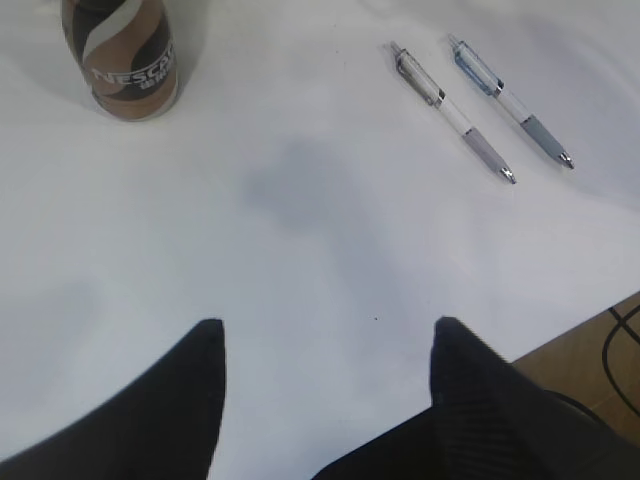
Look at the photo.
Question: For a straight-on approach to the bottle, what lateral and vertical repositioning does the gripper need first? Reply in plain English.
Answer: For the TCP to aim directly at the bottle, the required in-plane correction is 108 millimeters left and 70 millimeters up.

Question: How deep is the bottle relative to the fingertips, in the gripper's pointing direction? Reply in plain English.
Answer: Along where the gripper points, the separation between its tips and the bottle is 172 millimeters.

